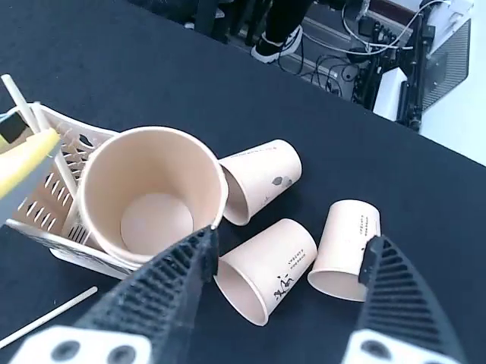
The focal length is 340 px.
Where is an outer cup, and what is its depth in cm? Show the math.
Position in the image: (345, 246)
Edges: (334, 296), (357, 200)
Size in pixels = √((357 - 334)² + (296 - 200)²) = 99 px
Physical size ≈ 10.6 cm
Depth = focal length × physical size / size in pixels = 340 × 10.6 / 99 = 36.4 cm
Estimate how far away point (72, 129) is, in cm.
24.6
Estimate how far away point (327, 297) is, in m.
0.373
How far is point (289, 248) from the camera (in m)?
0.321
